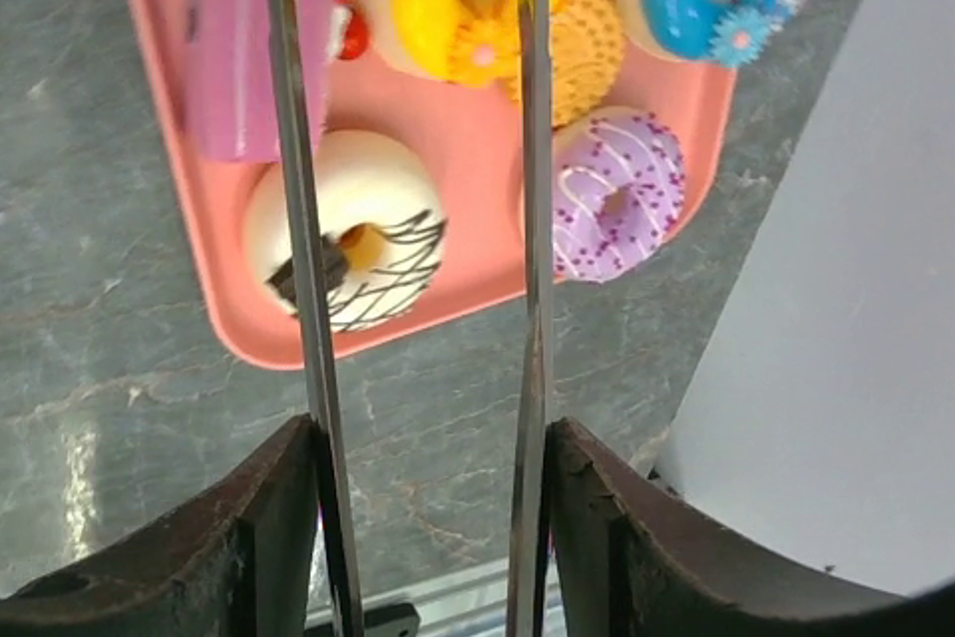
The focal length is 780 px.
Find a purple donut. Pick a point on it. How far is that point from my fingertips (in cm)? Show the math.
Where the fingertips would meet: at (431, 433), depth ~ 14.9 cm
Purple donut: at (619, 160), depth ~ 28.1 cm
Ahead = object depth - fingertip depth = 28.1 - 14.9 = 13.2 cm
Right of the fingertips ~ 6.6 cm
Down from the fingertips ~ -8.3 cm
Total distance = sqrt(ahead**2 + right**2 + down**2) = sqrt(13.2**2 + 6.6**2 + (-8.3)**2) = 16.9 cm
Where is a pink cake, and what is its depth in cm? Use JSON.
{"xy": [231, 118], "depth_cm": 20.9}
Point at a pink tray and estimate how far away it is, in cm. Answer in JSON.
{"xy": [426, 114], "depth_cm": 26.7}
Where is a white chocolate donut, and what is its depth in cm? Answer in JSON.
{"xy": [381, 217], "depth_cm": 24.5}
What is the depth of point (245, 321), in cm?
27.3
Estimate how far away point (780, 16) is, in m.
0.268
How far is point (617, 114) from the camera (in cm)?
28.4
